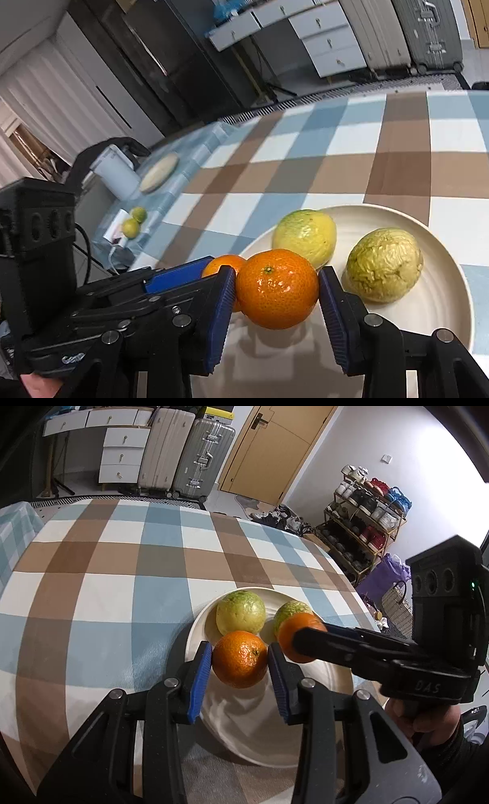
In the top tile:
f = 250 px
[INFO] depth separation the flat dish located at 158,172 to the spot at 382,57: 29 cm
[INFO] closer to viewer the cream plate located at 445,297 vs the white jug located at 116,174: The cream plate
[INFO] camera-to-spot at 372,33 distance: 109 cm
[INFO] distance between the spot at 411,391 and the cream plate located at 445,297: 6 cm
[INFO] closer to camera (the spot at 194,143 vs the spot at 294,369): The spot at 294,369
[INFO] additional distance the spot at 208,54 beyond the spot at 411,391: 164 cm
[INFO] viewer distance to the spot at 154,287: 18 cm
